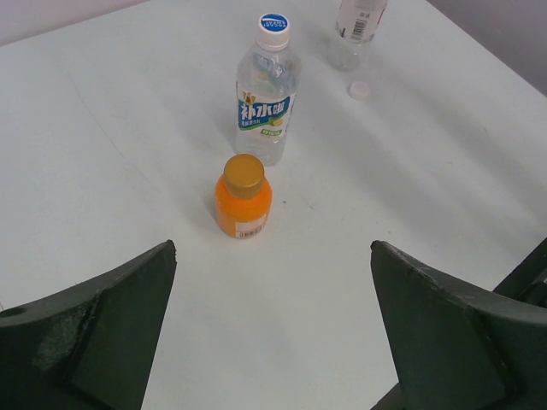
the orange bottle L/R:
left
